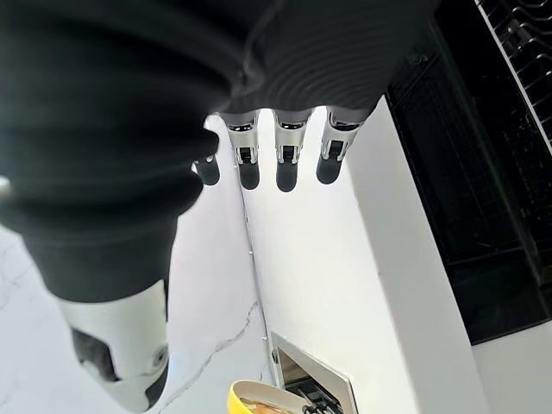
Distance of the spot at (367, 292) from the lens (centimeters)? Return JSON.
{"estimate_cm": 20}
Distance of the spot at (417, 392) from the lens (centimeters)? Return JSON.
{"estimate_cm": 17}
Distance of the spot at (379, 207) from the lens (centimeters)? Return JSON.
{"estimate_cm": 19}
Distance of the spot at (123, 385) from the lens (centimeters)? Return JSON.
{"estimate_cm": 8}
